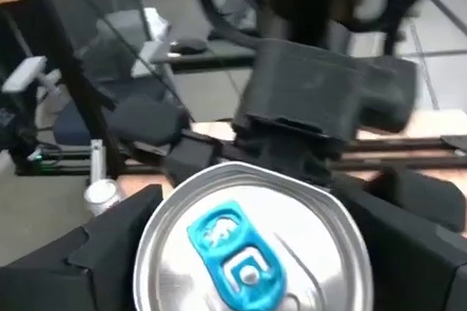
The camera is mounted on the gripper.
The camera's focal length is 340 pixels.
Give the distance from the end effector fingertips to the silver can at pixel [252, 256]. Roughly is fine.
33 mm.
